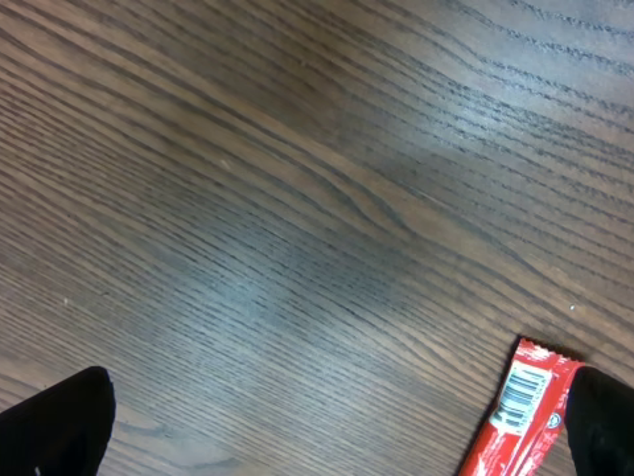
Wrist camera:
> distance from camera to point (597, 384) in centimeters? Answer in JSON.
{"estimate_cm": 7.8}
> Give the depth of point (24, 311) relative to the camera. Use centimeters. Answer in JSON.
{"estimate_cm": 20.0}
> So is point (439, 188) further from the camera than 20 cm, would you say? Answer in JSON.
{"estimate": false}
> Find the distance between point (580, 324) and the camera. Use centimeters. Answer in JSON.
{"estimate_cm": 17.1}
